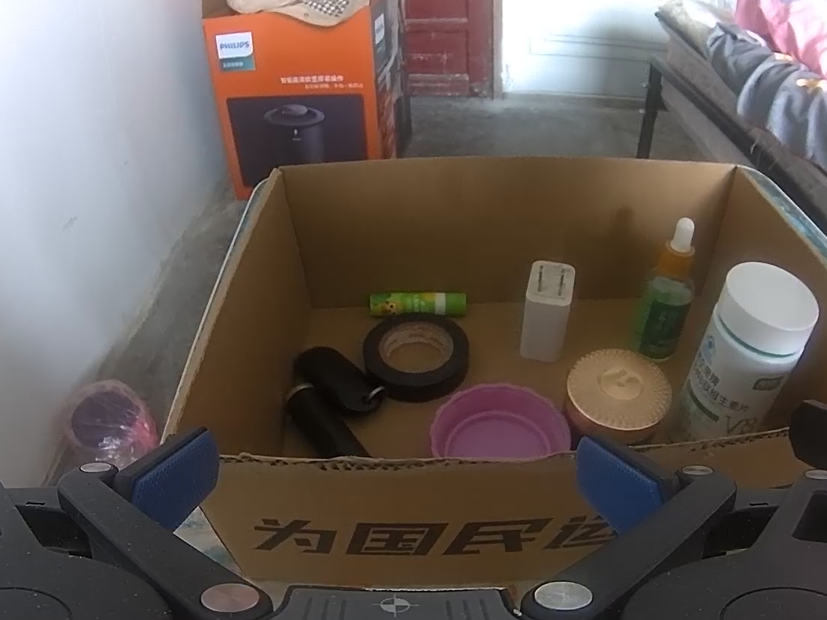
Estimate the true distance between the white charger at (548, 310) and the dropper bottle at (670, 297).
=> 3.0 inches
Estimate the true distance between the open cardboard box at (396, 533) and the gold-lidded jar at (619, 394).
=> 5.3 inches
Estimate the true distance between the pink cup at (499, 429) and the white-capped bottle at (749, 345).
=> 5.3 inches
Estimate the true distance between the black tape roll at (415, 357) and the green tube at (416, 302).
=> 1.9 inches
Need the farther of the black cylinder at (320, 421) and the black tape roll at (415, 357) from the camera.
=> The black tape roll
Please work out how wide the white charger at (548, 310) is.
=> 1.1 inches
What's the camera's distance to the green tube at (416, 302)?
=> 14.8 inches
